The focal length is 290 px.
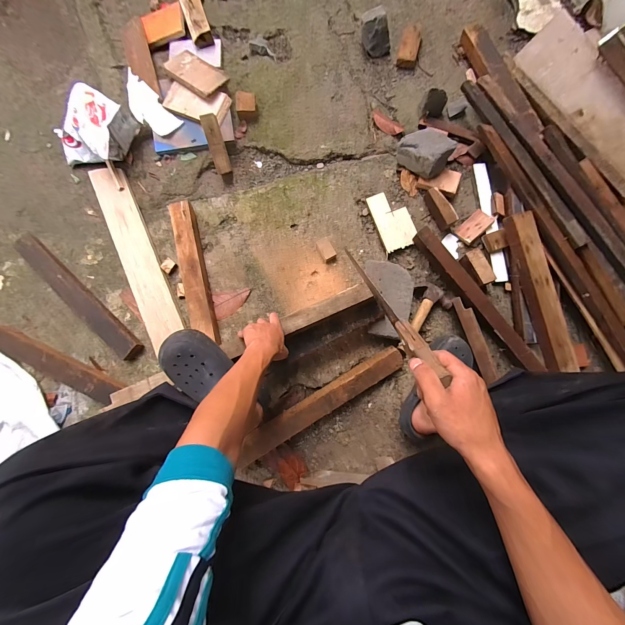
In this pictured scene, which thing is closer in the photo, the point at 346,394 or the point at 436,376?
the point at 436,376

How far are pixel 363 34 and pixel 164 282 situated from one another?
982 millimetres

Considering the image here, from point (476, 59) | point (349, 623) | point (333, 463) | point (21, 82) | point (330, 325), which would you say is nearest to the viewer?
point (349, 623)

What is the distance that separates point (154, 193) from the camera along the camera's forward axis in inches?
35.24

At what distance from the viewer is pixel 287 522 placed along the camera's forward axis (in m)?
0.367

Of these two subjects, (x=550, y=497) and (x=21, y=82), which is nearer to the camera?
(x=550, y=497)

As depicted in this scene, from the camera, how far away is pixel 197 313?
0.788 meters

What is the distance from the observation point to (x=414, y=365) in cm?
33.9

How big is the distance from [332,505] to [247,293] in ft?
1.897

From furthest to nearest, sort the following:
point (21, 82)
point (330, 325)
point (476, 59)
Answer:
point (21, 82) > point (476, 59) > point (330, 325)

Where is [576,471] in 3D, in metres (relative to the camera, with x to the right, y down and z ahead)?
(0.278, 0.168, 0.302)

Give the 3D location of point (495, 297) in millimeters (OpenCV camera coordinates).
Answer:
(514, -41, 808)

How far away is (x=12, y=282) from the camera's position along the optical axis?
871mm

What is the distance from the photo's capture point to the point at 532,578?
0.269 meters

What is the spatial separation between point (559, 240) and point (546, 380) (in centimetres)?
46.2

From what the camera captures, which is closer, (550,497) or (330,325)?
(550,497)

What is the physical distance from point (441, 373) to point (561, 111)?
3.018ft

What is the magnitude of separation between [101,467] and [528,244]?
2.996 feet

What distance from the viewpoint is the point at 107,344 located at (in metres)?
0.814

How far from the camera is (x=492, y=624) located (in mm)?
298

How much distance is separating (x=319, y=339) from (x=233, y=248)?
0.389 m

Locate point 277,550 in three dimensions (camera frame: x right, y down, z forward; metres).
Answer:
(-0.043, 0.287, 0.347)

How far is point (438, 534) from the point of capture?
0.362 m
